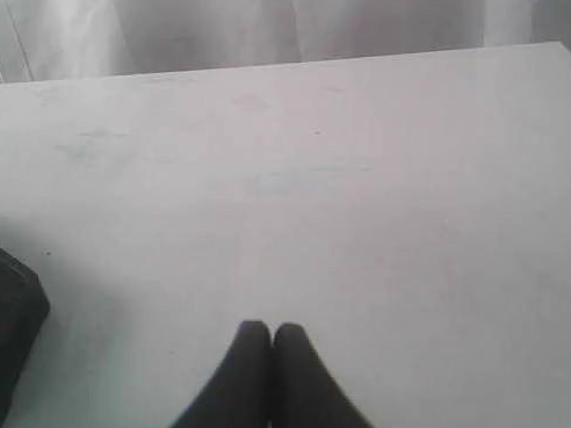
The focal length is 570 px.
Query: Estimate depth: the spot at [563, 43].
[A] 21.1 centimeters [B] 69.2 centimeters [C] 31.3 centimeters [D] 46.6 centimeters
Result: B
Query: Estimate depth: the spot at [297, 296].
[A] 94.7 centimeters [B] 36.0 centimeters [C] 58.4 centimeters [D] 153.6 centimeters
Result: B
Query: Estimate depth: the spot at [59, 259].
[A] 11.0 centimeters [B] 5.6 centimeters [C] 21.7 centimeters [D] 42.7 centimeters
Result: D
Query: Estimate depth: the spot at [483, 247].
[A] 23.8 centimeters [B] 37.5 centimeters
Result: B
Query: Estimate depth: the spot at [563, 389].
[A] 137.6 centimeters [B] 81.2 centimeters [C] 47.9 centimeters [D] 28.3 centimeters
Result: D
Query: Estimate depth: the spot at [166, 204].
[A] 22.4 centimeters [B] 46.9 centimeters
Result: B
